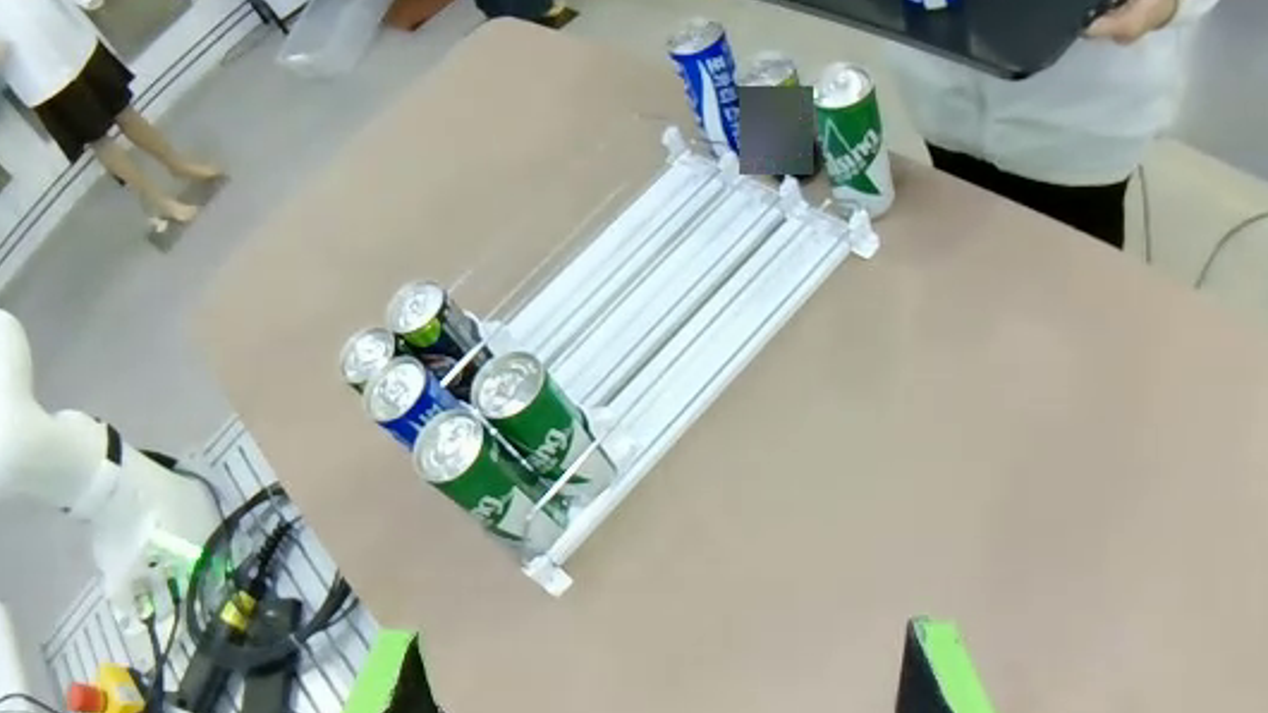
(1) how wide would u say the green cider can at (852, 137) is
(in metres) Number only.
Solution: 0.05
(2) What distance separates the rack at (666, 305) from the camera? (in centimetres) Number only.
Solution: 72
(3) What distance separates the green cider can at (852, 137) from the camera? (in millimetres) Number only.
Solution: 638
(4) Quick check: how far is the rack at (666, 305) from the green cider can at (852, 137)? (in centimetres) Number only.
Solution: 21
